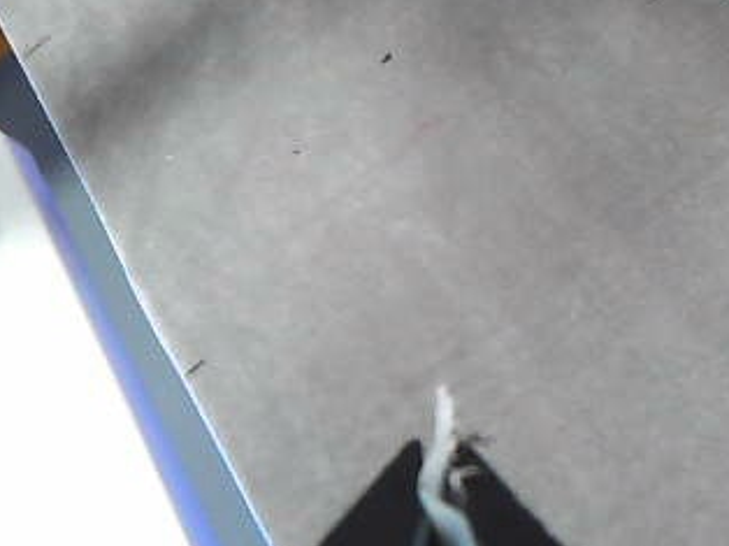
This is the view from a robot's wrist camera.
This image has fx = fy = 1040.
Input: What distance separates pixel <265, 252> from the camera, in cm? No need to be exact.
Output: 46 cm.
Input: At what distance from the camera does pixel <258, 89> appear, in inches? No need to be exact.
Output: 19 in.
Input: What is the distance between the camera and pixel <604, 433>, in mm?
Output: 366 mm.
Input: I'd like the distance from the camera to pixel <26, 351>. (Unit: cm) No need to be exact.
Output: 49 cm.
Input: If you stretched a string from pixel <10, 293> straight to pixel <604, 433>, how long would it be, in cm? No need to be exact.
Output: 30 cm.
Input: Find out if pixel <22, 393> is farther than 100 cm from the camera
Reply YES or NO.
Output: NO.
